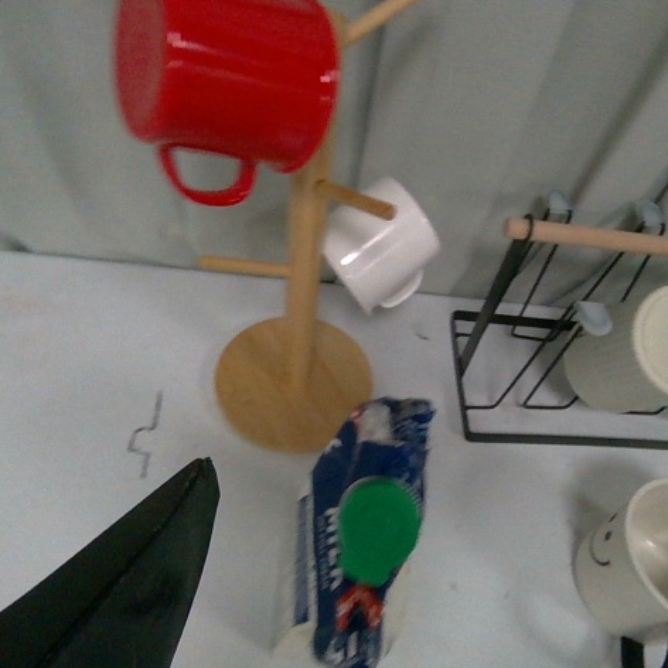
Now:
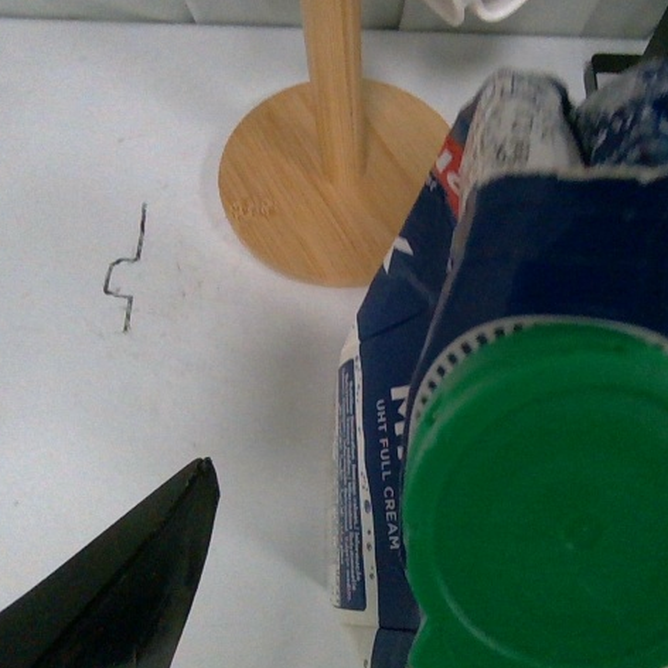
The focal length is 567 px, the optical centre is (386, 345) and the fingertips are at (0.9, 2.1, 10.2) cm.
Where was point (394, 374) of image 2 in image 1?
[328, 502]
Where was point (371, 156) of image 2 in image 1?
[314, 369]
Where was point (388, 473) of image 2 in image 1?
[324, 550]
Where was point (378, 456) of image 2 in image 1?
[320, 543]
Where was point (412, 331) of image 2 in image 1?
[338, 481]
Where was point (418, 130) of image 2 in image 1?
[344, 354]
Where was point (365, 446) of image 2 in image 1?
[313, 538]
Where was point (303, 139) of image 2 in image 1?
[270, 355]
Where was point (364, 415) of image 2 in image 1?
[313, 523]
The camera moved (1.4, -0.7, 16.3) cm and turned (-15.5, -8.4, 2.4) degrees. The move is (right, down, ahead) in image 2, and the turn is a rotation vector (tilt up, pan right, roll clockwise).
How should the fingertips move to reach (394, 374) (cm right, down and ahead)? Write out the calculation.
Match in image 1: (328, 502)
Lens distortion: small
Corrected for the turn = (328, 502) rotated by (15.5, 8.4, -2.4) degrees = (416, 345)
Parallax in y = 345 - 374 = -29 px
Pixels from centre = 345 - 345 = 0 px
Depth = (focal length · move down - pixels from centre · move ahead) / parallax = (567 · (-0.7) - 0 · 16.3) / (-29) = (-396.9 - 0) / (-29) = -396.9 / (-29) = 13.7 cm
Right of the camera = (x - centre x) · depth / focal length = (394 - 386) · 13.7 / 567 = 0.2 cm
Down from the camera = (y - centre y) · depth / focal length = (374 - 345) · 13.7 / 567 = 0.7 cm
From the fingertips = (right, down, depth) - fingertips = (0.2, 0.7, 13.7) - (0.9, 2.1, 10.2) = (-0.7, -1.4, 3.5) cm
If I closed now, would that point be between the fingertips? no
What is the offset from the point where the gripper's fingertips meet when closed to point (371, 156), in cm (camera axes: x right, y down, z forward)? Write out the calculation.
Match in image 1: (314, 369)
Lens distortion: small
Corrected for the turn = (314, 369) rotated by (15.5, 8.4, -2.4) degrees = (395, 215)
Parallax in y = 215 - 156 = 59 px
Pixels from centre = 215 - 345 = -130 px
Depth = (focal length · move down - pixels from centre · move ahead) / parallax = (567 · (-0.7) - (-130) · 16.3) / 59 = (-396.9 - (-2119)) / 59 = 1722.1 / 59 = 29.2 cm
Right of the camera = (x - centre x) · depth / focal length = (371 - 386) · 29.2 / 567 = -0.8 cm
Down from the camera = (y - centre y) · depth / focal length = (156 - 345) · 29.2 / 567 = -9.7 cm
From the fingertips = (right, down, depth) - fingertips = (-0.8, -9.7, 29.2) - (0.9, 2.1, 10.2) = (-1.7, -11.8, 19.0) cm
If I closed now, would that point be between the fingertips? no
